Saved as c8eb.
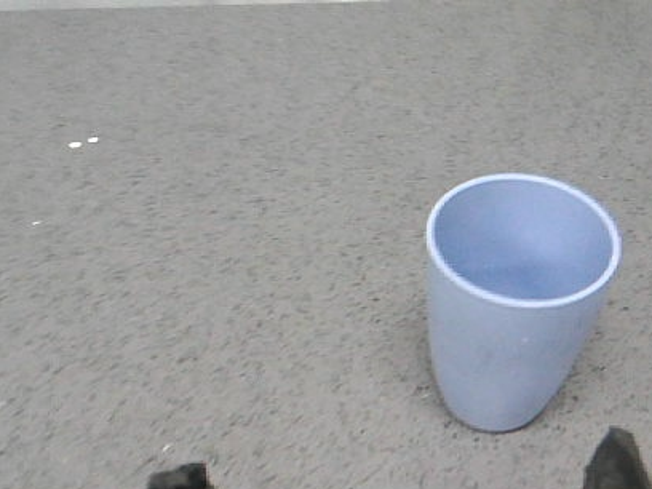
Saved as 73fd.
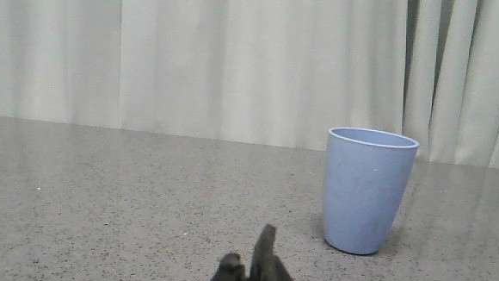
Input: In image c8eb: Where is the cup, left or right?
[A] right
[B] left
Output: [A]
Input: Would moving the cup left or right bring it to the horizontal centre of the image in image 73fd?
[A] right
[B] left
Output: [B]
